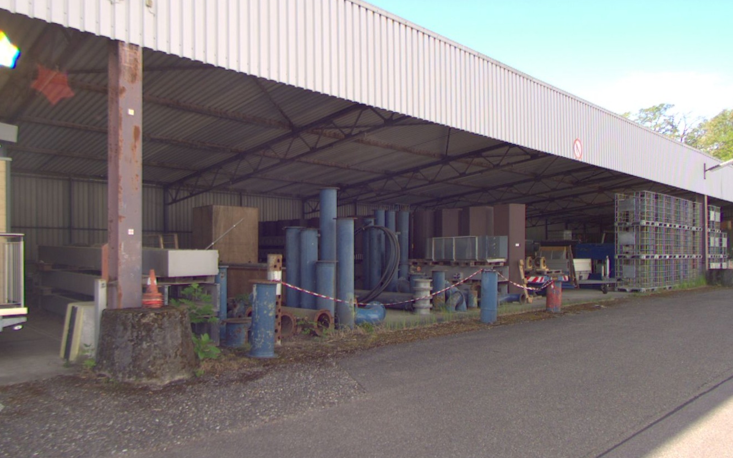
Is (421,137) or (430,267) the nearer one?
(430,267)

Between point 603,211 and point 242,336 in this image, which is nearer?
point 242,336

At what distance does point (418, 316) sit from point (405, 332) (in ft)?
5.67

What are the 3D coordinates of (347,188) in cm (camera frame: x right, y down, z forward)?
(-97, -192, 2709)

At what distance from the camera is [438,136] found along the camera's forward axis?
19.2 metres

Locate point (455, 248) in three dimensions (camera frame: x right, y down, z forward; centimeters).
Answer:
(243, 53, 1551)

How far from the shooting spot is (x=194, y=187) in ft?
74.9

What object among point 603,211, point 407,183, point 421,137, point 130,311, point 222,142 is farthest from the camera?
point 603,211

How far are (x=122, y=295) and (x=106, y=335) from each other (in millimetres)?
650

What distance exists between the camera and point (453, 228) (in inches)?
681

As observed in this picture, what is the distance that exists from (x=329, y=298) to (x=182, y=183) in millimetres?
13424

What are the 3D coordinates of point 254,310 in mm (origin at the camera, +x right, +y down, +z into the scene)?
(-1484, 1039, 7097)

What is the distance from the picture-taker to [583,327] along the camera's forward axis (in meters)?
10.5

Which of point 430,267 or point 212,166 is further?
point 212,166

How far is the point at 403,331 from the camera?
9620 millimetres

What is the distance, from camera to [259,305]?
277 inches

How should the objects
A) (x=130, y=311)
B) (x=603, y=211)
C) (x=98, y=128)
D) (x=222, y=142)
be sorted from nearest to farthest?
(x=130, y=311), (x=98, y=128), (x=222, y=142), (x=603, y=211)

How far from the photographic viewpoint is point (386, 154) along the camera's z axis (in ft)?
68.9

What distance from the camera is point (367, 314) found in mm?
9973

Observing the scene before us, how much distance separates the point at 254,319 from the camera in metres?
7.10

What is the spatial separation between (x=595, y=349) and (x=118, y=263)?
6.71 metres

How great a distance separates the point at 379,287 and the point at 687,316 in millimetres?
6767

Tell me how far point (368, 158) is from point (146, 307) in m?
15.8
